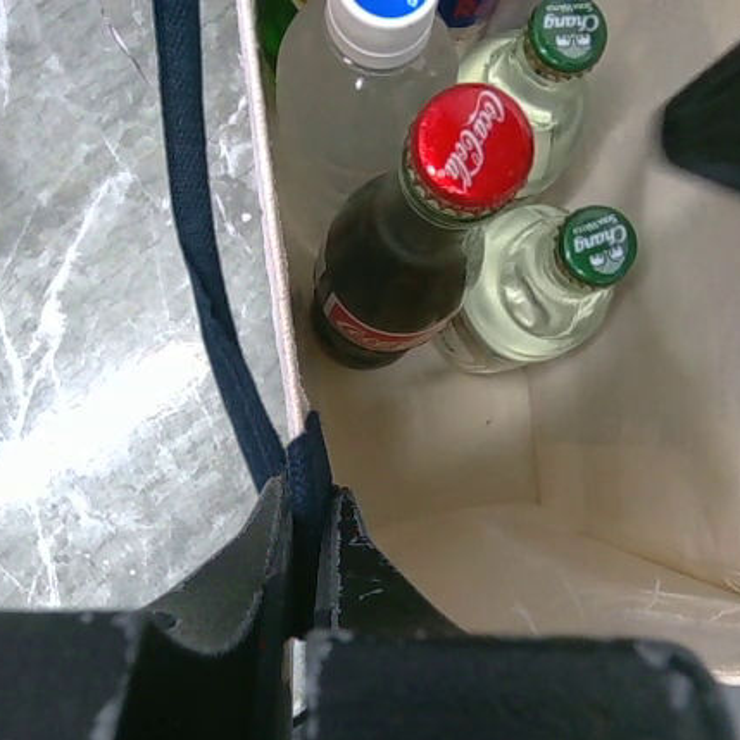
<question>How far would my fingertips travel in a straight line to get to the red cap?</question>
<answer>81 millimeters</answer>
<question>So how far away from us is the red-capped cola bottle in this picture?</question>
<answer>194 millimeters</answer>
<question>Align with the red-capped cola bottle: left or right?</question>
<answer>right</answer>
